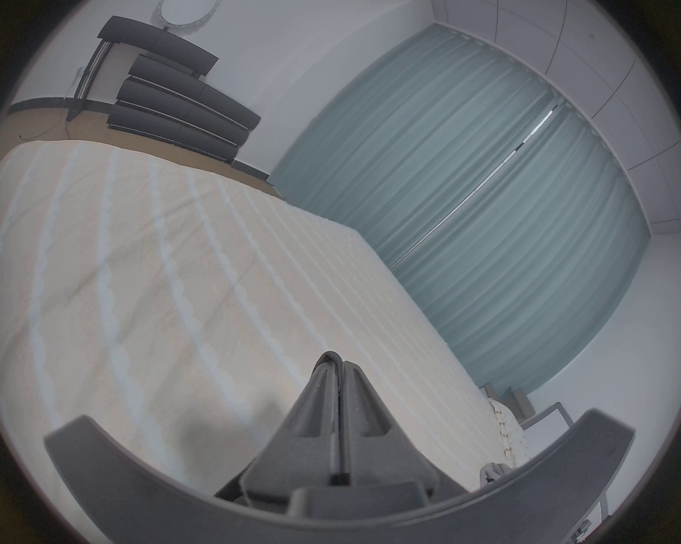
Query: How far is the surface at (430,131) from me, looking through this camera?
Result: Approximately 45.0 in.
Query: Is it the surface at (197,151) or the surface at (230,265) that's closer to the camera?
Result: The surface at (230,265).
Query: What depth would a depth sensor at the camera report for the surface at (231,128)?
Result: Approximately 46.6 in.
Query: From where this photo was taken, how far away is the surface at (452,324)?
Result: Approximately 47.6 in.
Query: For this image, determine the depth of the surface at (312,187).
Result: Approximately 64.4 in.
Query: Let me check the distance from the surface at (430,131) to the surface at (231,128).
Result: Approximately 65.2 in.
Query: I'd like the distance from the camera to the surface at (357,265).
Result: Approximately 26.7 in.
